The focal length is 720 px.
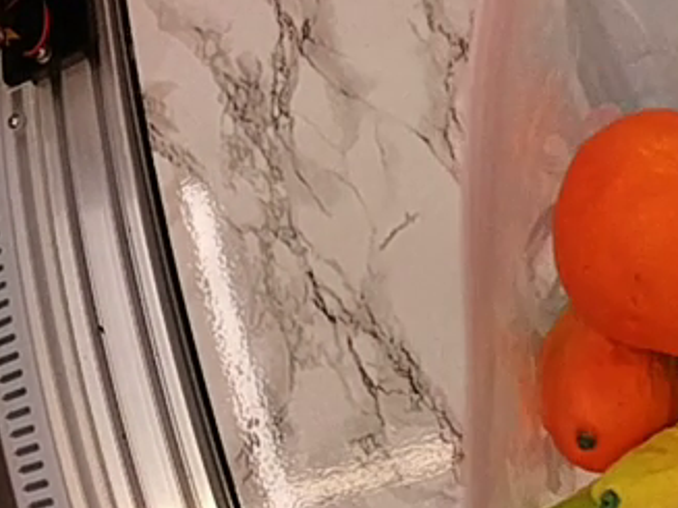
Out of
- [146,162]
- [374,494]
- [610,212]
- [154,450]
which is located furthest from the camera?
[146,162]

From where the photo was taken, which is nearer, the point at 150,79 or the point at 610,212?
the point at 610,212

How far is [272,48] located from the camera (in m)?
0.405

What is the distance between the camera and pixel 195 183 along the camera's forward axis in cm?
39.4

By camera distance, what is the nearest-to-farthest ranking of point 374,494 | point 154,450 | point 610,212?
point 610,212, point 374,494, point 154,450

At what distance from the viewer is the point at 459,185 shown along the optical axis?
0.366m

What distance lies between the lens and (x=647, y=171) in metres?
0.186

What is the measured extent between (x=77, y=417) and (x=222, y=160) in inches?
6.49

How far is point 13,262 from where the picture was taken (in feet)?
1.336

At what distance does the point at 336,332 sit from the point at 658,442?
18.7 centimetres

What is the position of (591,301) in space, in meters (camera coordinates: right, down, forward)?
(0.074, 0.014, 0.199)

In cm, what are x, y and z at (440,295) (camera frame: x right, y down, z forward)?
(5.1, 2.1, 35.6)

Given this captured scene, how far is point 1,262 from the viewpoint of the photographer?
409 millimetres

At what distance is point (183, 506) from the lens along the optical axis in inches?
14.04

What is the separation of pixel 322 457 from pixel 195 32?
0.847ft

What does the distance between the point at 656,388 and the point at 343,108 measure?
0.236 metres

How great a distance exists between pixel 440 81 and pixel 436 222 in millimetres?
80

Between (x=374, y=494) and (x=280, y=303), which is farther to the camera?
(x=280, y=303)

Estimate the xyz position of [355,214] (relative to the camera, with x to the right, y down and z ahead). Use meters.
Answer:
(0.009, -0.020, 0.373)

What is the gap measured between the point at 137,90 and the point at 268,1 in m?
0.095

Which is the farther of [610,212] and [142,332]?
[142,332]

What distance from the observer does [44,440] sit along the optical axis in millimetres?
379

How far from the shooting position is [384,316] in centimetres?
35.9
